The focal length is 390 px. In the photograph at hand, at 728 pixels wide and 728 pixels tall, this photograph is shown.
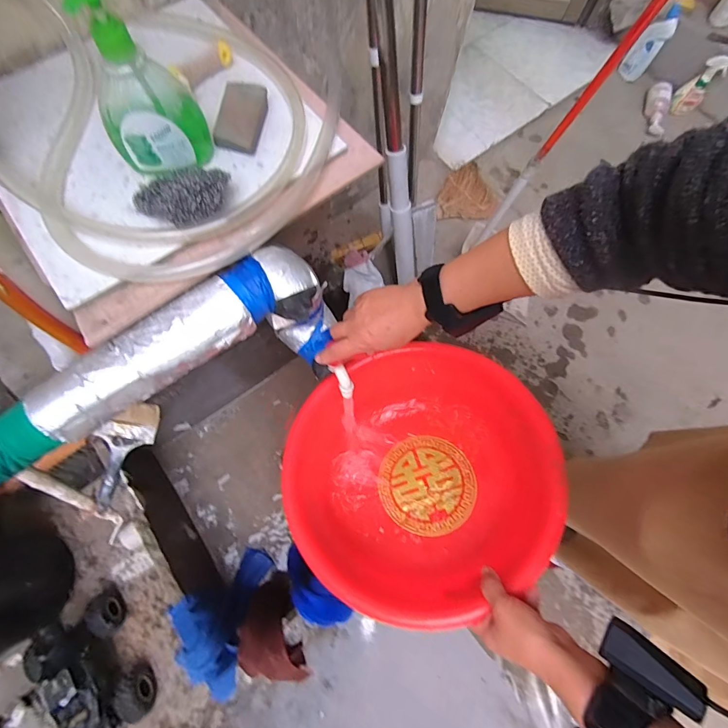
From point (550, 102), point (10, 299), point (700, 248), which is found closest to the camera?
point (700, 248)

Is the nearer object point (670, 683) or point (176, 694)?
point (670, 683)

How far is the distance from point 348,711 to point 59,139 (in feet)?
3.888

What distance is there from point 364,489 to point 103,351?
0.437 m

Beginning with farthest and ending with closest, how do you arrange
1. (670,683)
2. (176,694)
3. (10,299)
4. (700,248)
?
(176,694) > (10,299) > (670,683) > (700,248)

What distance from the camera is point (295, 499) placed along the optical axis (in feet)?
1.917

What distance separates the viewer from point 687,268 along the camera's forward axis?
25.5cm

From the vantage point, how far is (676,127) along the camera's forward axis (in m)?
1.434

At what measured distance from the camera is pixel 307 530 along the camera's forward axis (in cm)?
55.0

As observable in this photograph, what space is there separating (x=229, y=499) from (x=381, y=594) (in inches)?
17.16

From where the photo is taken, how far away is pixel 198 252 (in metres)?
0.402

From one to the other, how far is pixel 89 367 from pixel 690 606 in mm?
793

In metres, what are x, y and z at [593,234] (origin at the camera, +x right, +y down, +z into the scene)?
(0.171, -0.098, 0.295)

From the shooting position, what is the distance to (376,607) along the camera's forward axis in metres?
0.460

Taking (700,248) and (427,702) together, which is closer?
(700,248)

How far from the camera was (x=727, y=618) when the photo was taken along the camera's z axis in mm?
521

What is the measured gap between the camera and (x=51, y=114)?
0.440m

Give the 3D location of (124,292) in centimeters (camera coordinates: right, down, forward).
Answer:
(-25.4, -7.6, 39.0)

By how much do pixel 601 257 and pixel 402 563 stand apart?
18.83 inches

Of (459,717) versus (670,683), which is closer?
(670,683)

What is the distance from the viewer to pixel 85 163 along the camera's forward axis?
0.422 meters

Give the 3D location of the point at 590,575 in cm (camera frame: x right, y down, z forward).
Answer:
(42.4, 39.7, 77.4)

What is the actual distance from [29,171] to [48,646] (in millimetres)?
899
